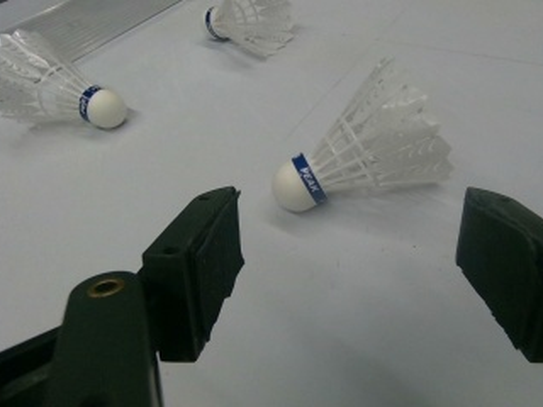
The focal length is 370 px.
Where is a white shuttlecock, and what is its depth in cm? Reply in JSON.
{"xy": [36, 89], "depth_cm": 23.9}
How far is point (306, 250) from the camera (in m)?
0.172
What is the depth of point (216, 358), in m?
0.144
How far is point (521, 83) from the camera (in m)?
0.239
